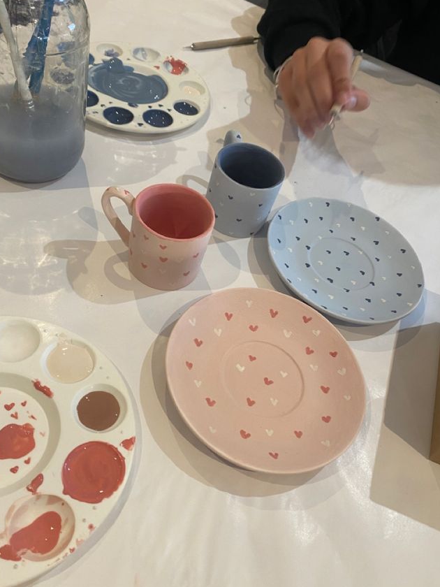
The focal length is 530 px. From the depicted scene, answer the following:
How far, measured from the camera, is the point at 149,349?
53 cm

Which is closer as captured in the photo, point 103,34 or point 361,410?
point 361,410

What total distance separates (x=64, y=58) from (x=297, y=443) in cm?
47

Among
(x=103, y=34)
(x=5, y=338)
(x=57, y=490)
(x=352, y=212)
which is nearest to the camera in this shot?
(x=57, y=490)

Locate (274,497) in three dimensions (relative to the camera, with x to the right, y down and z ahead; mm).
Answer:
(48, 181, 469)

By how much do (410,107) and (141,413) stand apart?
782 millimetres

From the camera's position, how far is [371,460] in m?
0.51

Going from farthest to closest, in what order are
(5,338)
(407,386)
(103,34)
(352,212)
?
1. (103,34)
2. (352,212)
3. (407,386)
4. (5,338)

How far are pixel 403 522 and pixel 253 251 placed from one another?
34cm

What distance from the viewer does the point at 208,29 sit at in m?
0.97

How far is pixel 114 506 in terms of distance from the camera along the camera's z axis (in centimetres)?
42

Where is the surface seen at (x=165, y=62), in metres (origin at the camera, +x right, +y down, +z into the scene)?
(-0.09, -0.37, 0.85)

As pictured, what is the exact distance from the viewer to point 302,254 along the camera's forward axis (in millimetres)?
666

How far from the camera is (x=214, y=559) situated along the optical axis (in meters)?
0.42

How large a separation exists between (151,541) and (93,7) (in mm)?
872

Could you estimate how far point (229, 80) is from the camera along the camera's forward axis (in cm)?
88

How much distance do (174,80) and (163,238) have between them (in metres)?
0.41

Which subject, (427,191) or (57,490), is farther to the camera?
(427,191)

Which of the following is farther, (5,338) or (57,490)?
(5,338)

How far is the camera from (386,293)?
65 centimetres

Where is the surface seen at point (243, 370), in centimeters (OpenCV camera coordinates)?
(2, 8, 54)

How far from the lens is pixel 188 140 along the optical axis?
77cm

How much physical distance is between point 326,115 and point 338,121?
0.18 metres
